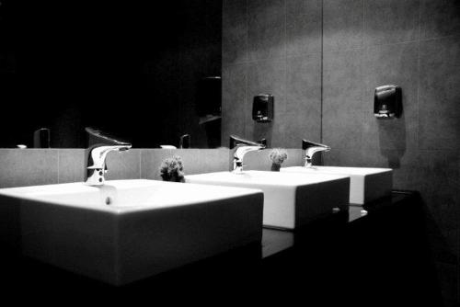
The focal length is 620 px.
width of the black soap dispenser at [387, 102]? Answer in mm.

155

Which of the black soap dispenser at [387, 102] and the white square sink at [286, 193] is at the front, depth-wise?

white square sink

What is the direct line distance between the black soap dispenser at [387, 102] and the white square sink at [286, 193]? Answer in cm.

142.8

